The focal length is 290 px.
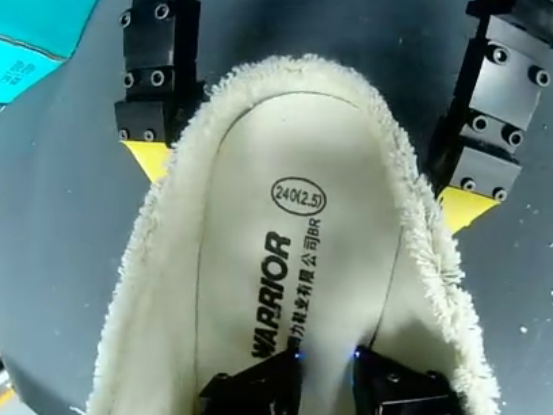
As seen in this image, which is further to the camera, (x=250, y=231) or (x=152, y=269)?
(x=250, y=231)

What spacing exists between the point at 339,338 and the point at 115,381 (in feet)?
0.255

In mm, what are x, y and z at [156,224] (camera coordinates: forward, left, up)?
(69, 31, -3)

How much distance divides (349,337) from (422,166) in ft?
0.236

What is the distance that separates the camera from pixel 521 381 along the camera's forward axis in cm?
9.0

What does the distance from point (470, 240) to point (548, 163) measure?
5.9 centimetres

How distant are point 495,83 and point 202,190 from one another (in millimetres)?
91

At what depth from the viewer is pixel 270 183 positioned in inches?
3.71

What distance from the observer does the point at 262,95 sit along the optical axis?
0.081 metres

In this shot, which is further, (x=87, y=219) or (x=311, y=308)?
(x=87, y=219)

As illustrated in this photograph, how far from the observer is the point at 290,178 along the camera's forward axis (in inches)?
3.65

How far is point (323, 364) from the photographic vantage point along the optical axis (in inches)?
3.80

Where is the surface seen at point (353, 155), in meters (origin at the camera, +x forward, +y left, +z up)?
(0.088, -0.024, 0.017)

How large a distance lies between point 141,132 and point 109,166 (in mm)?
73

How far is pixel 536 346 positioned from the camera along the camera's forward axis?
0.290 ft

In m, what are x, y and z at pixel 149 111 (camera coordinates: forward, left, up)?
(0.073, 0.037, 0.028)

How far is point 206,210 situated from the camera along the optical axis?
0.099 m

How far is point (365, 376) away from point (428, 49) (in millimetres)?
132

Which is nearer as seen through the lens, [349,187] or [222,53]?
[349,187]

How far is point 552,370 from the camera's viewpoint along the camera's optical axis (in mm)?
84

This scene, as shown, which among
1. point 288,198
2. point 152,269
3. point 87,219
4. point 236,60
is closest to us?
point 152,269

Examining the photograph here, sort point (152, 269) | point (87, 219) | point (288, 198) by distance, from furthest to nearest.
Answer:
1. point (87, 219)
2. point (288, 198)
3. point (152, 269)

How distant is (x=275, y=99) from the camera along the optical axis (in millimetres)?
89
